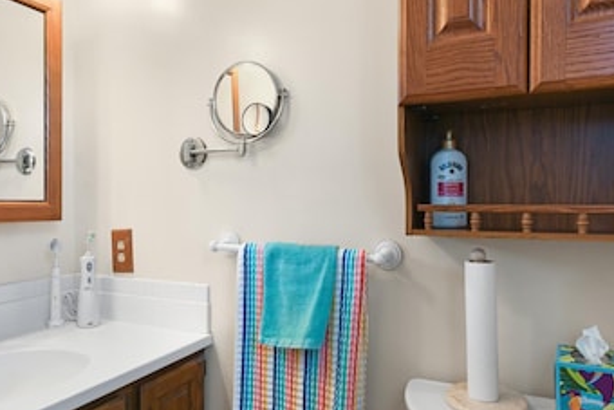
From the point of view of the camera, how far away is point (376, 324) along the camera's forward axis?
4.06ft

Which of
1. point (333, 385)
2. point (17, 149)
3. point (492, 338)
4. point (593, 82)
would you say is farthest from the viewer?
point (17, 149)

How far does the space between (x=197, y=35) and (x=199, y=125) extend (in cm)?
27

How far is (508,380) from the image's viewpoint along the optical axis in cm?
111

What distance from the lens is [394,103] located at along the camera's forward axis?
1187 millimetres

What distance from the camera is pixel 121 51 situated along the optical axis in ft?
5.01

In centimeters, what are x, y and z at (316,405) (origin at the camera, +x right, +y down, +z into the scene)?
(2, 52, 121)

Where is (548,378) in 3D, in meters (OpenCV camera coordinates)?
(0.54, 0.39, 1.08)

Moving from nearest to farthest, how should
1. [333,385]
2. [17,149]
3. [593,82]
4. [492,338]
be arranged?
[593,82] < [492,338] < [333,385] < [17,149]

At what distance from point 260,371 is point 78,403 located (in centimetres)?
47

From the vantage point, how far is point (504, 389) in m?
1.10

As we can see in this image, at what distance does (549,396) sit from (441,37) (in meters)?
0.82

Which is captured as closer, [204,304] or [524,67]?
[524,67]

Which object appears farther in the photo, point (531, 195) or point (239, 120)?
point (239, 120)

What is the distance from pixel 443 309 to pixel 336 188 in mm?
407

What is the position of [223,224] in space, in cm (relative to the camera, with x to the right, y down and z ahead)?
(-25, 6, 140)

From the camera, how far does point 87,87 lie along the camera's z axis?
1586 mm

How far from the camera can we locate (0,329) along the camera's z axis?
1.36 meters

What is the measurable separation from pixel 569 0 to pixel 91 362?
1.31m

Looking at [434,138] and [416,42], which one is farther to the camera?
[434,138]

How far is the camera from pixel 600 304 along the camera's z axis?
1038 mm

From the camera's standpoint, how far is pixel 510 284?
110cm

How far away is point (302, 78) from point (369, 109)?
21 cm
